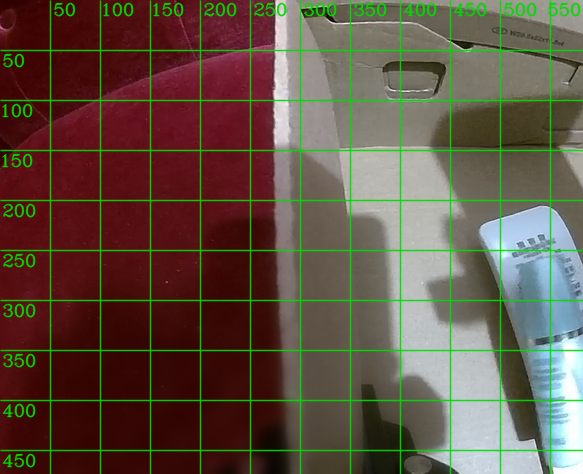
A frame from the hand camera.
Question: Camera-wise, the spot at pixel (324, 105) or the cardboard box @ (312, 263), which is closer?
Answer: The cardboard box @ (312, 263)

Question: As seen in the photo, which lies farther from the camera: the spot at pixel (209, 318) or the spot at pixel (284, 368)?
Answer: The spot at pixel (209, 318)

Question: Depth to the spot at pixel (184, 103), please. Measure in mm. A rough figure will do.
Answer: 266 mm

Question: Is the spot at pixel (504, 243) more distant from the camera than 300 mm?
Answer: No

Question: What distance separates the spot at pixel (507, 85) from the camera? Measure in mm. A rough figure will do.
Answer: 151 mm

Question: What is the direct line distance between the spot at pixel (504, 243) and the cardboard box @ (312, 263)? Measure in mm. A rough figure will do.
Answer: 116 mm

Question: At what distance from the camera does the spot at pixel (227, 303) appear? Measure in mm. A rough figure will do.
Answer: 179 mm

